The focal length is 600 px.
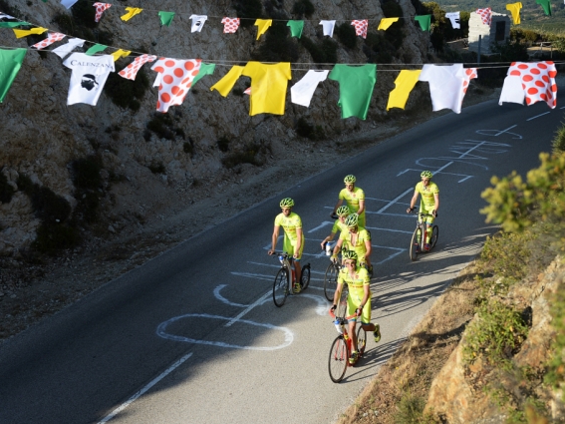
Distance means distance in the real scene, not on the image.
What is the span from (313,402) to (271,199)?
10912 millimetres

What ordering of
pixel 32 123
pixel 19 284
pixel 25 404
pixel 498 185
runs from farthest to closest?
pixel 32 123
pixel 19 284
pixel 25 404
pixel 498 185

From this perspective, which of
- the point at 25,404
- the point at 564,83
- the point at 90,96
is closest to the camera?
the point at 25,404

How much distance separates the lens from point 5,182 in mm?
15603

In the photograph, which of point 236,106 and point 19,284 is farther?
point 236,106

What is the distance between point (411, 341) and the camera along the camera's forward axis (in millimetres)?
10470

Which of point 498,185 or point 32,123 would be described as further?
point 32,123

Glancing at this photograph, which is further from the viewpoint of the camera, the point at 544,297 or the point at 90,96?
the point at 90,96

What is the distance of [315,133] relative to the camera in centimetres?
2631

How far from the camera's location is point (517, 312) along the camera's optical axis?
7949 mm

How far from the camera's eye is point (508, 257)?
1038cm

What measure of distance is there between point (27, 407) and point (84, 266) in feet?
20.1

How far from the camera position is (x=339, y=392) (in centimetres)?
942

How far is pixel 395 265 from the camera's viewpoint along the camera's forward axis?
14110 mm

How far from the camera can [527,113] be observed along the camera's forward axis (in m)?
31.3

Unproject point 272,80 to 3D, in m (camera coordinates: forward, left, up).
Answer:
(11.92, 0.20, 2.60)

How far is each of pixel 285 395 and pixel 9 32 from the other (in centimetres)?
1410

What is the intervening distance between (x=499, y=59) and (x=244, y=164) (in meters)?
27.4

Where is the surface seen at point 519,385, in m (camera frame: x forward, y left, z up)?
(6.69, -2.61, -1.91)

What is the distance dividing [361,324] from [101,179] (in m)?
10.8

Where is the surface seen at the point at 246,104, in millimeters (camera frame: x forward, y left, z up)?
(25150, 1497, 4485)

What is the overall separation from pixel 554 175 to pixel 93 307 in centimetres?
997

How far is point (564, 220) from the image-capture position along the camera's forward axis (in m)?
5.86
